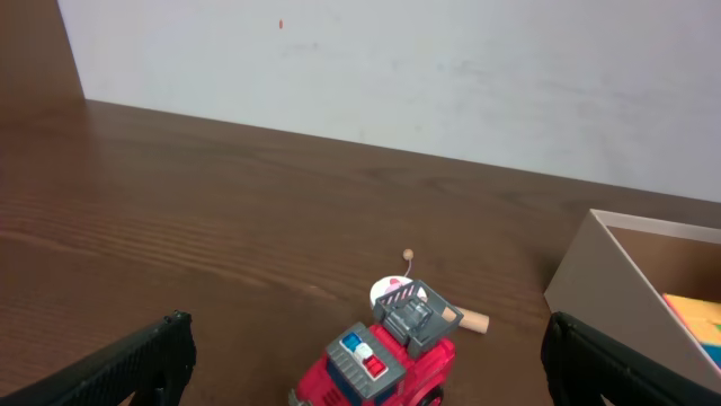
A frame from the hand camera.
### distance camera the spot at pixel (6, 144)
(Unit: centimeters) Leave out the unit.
47.9

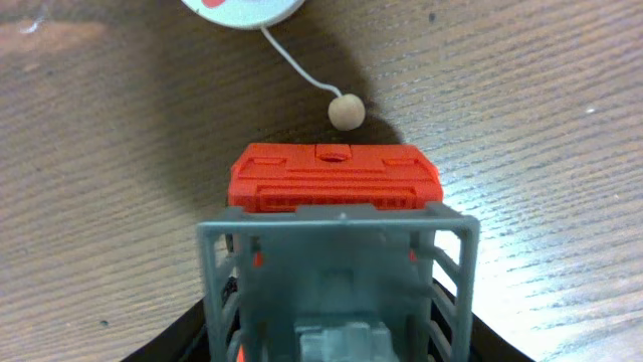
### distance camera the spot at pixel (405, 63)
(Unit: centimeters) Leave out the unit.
11.1

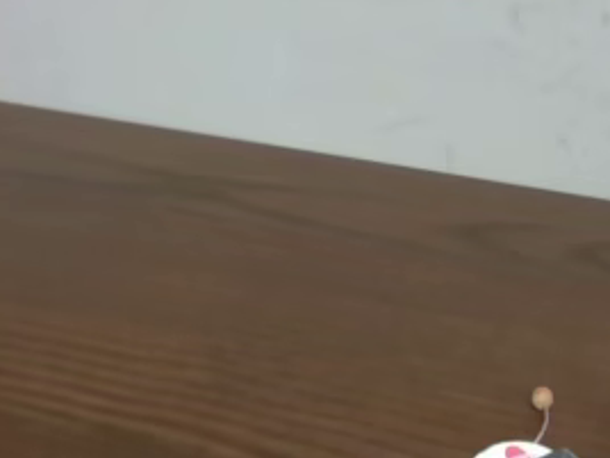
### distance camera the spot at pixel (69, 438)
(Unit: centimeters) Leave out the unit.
34.4

